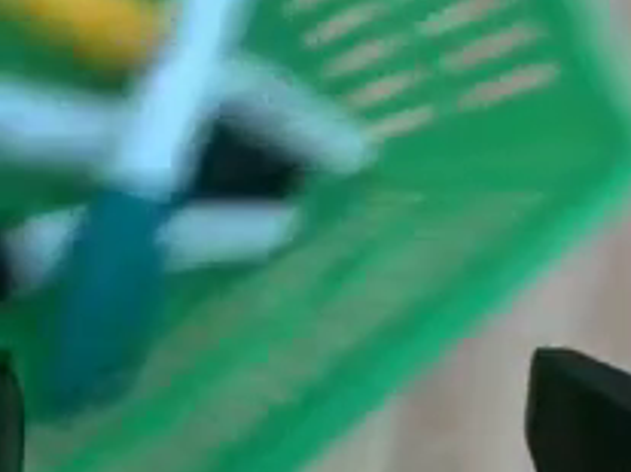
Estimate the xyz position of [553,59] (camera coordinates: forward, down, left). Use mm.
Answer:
(157, -27, -36)

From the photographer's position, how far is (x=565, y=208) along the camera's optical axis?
14.8 cm

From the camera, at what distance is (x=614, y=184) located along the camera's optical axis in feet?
0.496

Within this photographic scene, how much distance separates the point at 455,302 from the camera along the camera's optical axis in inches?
5.29

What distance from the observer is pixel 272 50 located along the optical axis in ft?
0.603

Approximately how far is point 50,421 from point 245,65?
0.066 metres

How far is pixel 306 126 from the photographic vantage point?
171 mm

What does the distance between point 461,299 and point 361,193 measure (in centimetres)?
5.5

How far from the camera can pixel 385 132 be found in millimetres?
182

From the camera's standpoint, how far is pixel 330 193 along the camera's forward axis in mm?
183

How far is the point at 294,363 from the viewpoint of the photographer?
0.457 ft

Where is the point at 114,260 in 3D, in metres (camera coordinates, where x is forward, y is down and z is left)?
(0.142, 0.004, 0.030)

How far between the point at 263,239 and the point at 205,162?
16mm

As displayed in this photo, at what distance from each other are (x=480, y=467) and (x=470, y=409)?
12mm

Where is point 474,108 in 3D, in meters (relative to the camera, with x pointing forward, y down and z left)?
(0.168, -0.021, -0.026)

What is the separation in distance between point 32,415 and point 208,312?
33 mm

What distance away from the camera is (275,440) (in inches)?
4.73
